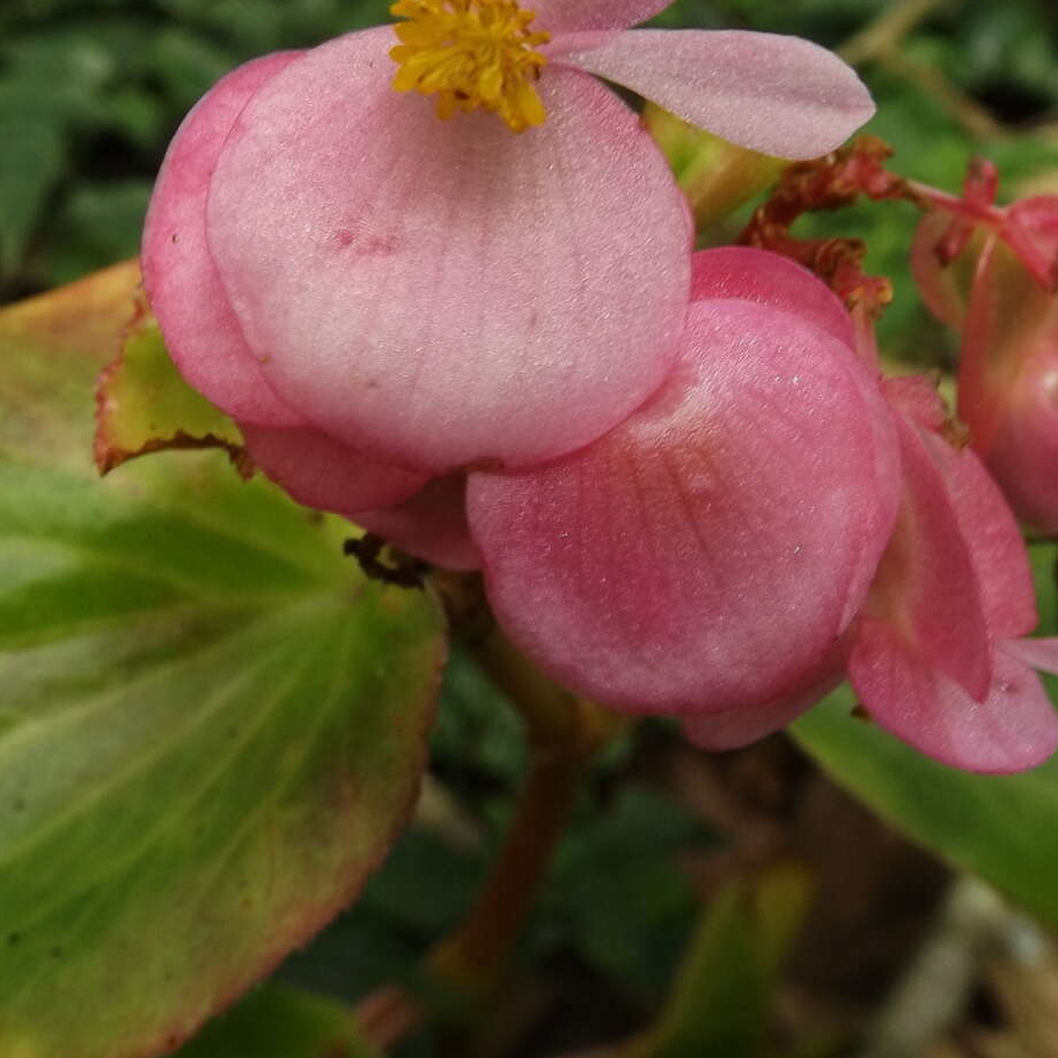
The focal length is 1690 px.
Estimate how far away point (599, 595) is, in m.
0.075
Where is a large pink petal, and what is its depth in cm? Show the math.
Location: (450, 259)
Edges: (213, 189), (677, 331)
Size in the image = √((677 − 213)² + (331 − 189)²) = 485 px
Real size ≈ 2.1 cm
Distance from the camera = focal length × real size ÷ size in the image = 1690 × 2.1 ÷ 485 = 7.3 cm
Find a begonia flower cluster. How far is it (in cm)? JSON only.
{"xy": [559, 232], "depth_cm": 7.6}
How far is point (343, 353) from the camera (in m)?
0.072
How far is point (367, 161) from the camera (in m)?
0.076
